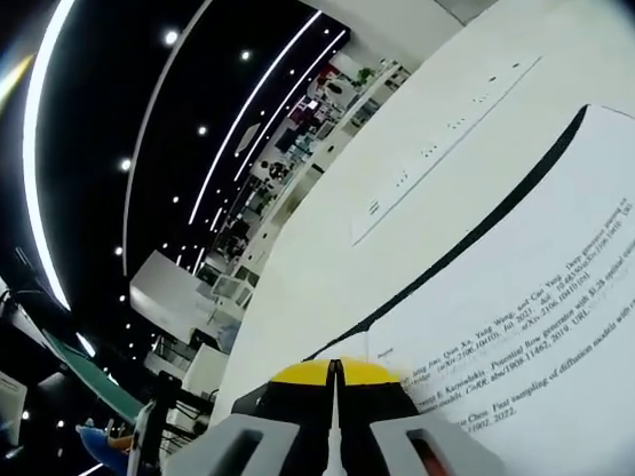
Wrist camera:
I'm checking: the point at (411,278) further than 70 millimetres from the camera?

Yes

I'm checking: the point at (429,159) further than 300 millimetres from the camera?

No

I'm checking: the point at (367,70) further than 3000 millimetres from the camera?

Yes

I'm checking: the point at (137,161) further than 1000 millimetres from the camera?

Yes

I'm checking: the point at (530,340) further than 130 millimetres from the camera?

No

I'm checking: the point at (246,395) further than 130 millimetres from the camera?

Yes

